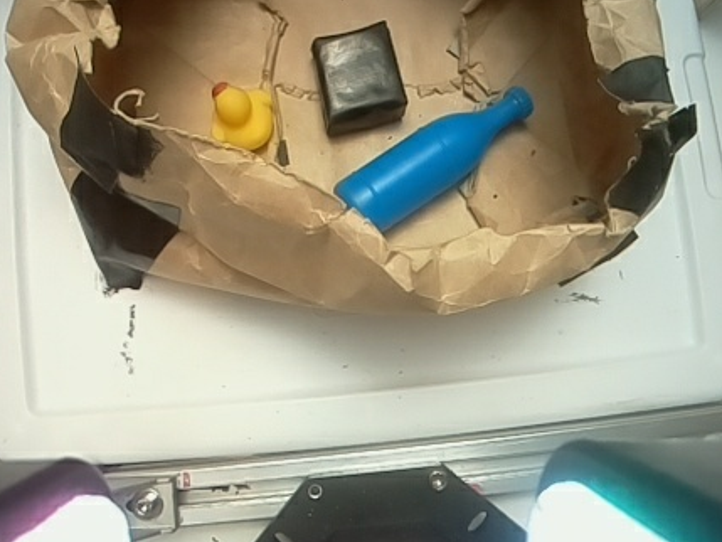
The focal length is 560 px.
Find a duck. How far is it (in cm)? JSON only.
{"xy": [243, 125], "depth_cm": 28.3}
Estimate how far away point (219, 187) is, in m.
0.174
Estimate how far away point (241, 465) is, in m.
0.288
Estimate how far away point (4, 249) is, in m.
0.300
